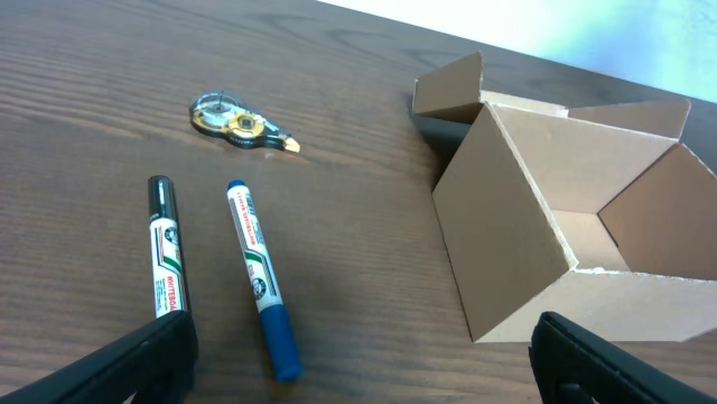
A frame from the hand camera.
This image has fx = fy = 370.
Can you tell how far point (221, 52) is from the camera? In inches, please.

15.1in from the camera.

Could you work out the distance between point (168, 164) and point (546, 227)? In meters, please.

I'd say 0.257m.

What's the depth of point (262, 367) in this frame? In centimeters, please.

Looks like 19.9cm.

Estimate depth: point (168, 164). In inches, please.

About 10.7in.

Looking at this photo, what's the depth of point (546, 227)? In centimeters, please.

Maybe 18.7cm.

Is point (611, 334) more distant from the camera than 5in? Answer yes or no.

Yes

